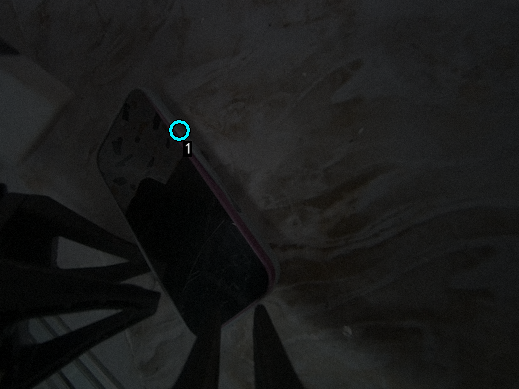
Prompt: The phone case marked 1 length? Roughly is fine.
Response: It's about 155 mm long.

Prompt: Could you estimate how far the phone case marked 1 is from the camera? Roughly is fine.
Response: Its depth is about 137 mm.

